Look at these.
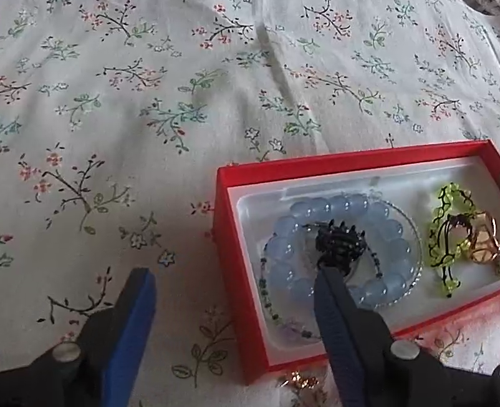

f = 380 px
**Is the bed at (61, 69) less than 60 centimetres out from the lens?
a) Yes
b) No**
a

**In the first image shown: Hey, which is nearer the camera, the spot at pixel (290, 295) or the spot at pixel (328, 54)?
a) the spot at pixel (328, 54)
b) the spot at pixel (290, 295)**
b

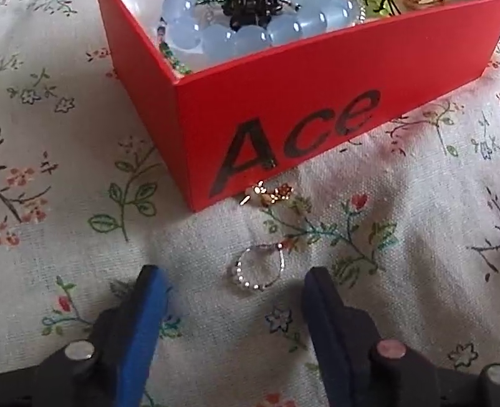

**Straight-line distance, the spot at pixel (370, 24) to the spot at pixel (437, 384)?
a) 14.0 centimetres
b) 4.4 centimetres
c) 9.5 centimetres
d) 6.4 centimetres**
c

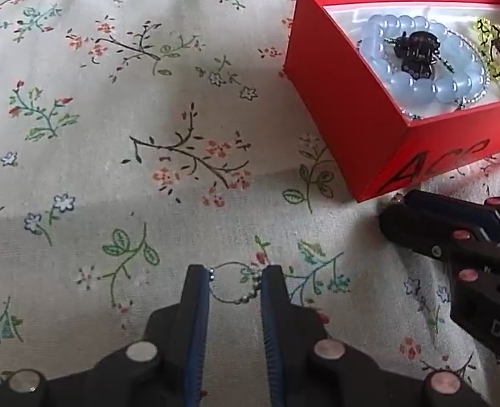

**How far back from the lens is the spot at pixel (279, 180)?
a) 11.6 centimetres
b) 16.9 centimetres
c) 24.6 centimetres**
b

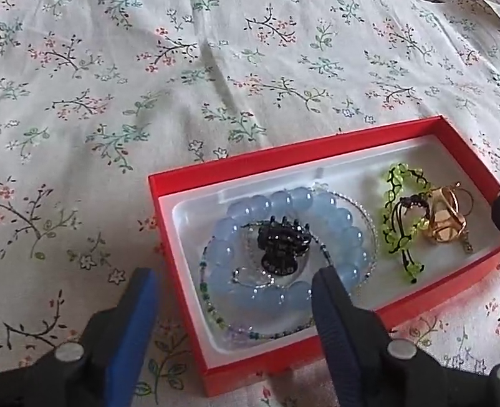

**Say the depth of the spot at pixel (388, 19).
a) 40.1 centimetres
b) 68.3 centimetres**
a

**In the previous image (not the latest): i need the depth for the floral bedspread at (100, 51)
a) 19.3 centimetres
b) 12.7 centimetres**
a

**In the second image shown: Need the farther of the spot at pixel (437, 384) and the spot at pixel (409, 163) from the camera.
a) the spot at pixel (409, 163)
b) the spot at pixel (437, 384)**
a

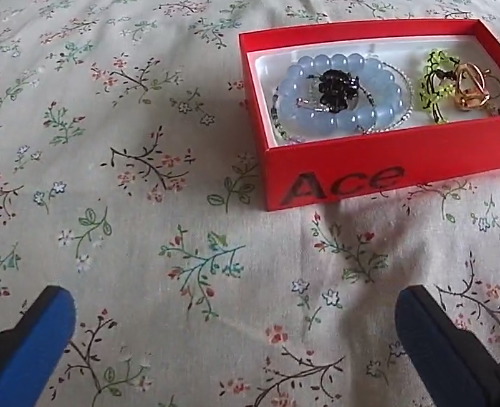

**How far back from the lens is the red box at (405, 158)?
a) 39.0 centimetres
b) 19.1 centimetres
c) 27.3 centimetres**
b

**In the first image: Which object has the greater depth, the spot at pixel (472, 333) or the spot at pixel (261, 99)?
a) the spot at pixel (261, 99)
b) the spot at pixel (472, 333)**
a

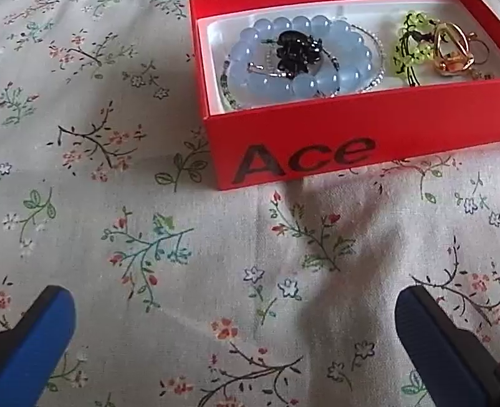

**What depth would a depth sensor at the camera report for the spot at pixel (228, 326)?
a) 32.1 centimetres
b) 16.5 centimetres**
b

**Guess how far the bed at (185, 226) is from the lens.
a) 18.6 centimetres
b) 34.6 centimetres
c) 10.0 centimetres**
a

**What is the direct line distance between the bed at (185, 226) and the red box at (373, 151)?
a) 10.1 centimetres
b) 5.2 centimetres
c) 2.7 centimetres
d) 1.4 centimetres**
a

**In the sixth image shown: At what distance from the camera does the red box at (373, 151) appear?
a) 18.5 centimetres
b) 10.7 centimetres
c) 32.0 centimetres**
a

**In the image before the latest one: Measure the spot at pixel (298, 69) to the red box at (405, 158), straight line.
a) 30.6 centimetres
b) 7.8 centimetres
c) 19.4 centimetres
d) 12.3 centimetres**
b

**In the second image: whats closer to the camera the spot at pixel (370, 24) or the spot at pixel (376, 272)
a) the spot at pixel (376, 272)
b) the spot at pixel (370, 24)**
b

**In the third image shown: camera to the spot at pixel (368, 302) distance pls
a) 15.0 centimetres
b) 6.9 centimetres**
a

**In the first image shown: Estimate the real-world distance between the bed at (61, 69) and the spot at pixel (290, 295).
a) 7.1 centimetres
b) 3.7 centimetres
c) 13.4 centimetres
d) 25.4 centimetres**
d

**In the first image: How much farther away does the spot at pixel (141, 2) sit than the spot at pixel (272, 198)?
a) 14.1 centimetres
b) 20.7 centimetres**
a

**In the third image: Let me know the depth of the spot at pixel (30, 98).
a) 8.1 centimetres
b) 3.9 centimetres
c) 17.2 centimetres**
c

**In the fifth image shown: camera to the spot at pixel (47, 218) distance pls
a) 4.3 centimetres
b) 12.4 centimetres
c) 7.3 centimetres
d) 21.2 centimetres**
d

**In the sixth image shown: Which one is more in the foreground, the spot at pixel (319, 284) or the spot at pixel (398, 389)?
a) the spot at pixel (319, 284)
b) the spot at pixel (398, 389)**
b

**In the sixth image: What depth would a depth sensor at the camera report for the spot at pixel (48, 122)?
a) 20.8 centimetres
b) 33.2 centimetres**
a

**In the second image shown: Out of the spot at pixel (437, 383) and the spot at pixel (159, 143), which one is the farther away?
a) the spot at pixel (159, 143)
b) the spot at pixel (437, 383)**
a

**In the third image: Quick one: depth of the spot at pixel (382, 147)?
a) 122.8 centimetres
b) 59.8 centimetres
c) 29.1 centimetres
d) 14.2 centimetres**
d

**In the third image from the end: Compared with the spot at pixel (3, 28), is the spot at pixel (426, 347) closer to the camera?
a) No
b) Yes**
b

